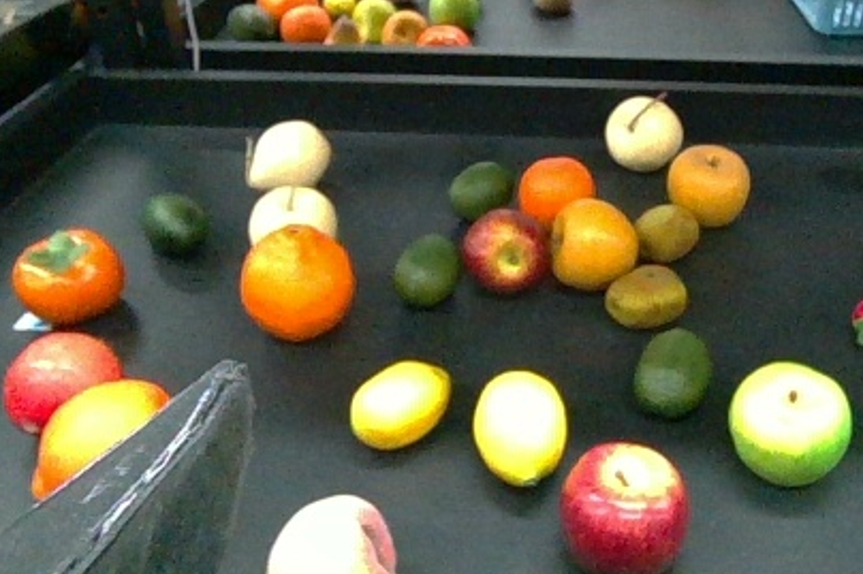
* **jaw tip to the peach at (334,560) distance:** 17.2in
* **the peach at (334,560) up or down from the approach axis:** down
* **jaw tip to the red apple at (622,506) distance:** 17.6in
